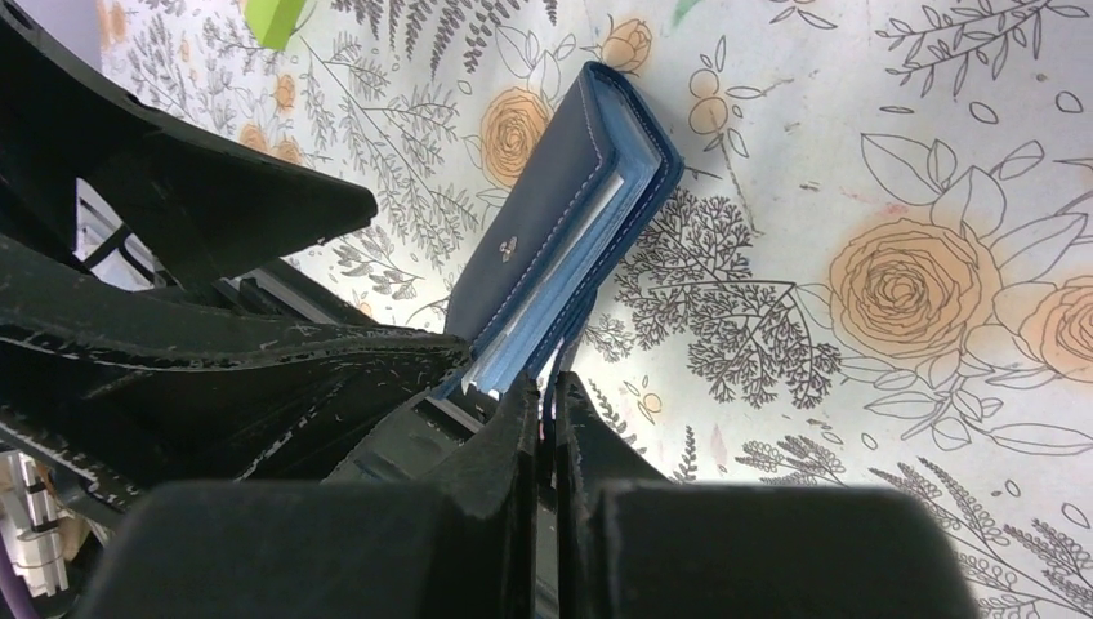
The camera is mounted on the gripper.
### Relative to the photo, should the card holder at pixel 601,174 be pushed down or up so it arrives at the lime green block at pixel 267,29?
up

### Against the lime green block at pixel 267,29, is the card holder at pixel 601,174 positioned right or left in this shot?
right

### Seen from the camera, does the card holder at pixel 601,174 have to move closer or farther to get over to the lime green block at pixel 267,29?
farther

